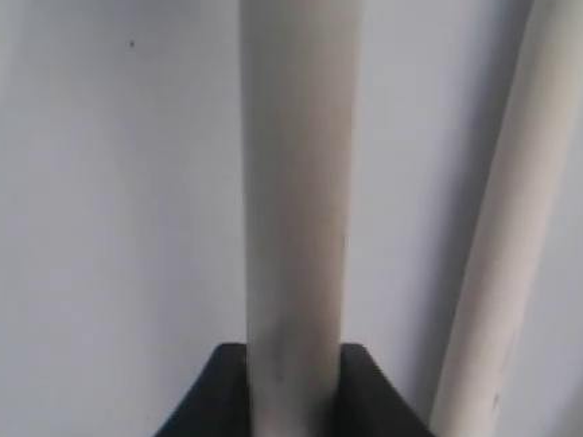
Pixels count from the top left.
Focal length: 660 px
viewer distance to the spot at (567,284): 6.2 inches
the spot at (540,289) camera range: 6.2 inches
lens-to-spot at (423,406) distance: 6.6 inches
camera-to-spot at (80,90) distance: 6.1 inches
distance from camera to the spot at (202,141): 6.1 inches
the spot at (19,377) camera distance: 6.8 inches
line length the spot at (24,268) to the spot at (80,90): 1.9 inches
